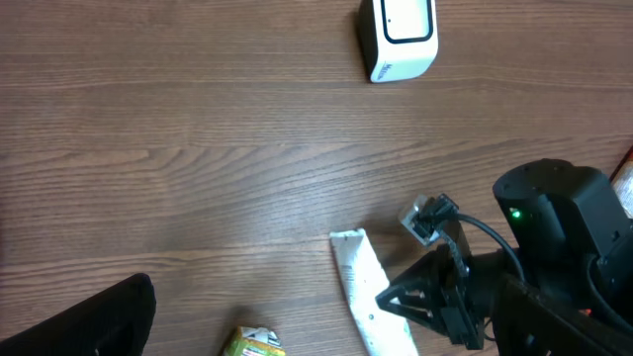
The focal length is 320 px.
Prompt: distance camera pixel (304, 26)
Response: The estimated depth of pixel (304, 26) from the camera is 18.0 inches.

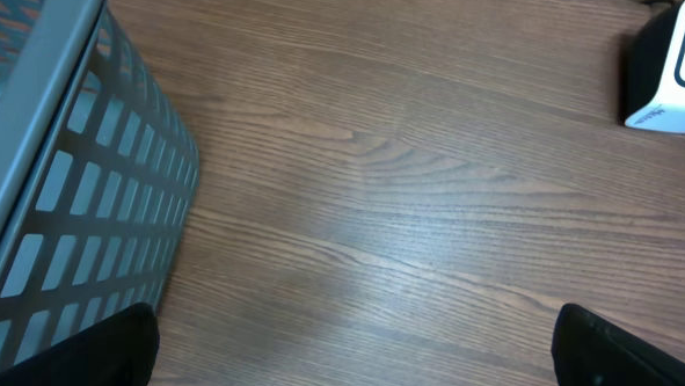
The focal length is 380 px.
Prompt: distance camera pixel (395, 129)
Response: The estimated depth of pixel (395, 129) from the camera is 16.3 inches.

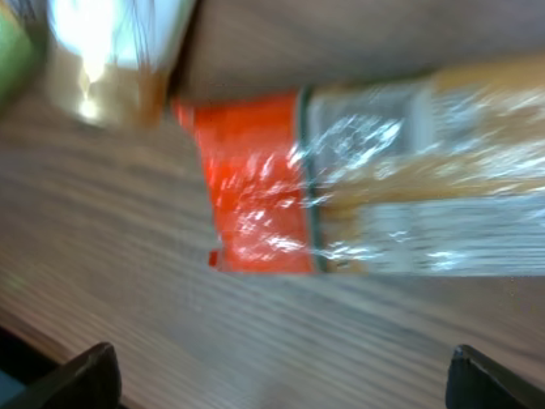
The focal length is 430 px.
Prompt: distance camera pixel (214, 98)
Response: The estimated depth of pixel (214, 98) from the camera is 8.1 inches.

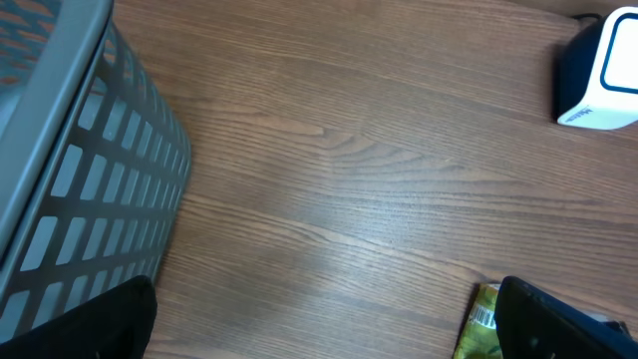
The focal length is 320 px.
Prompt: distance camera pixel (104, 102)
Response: The estimated depth of pixel (104, 102) from the camera is 7.3 inches.

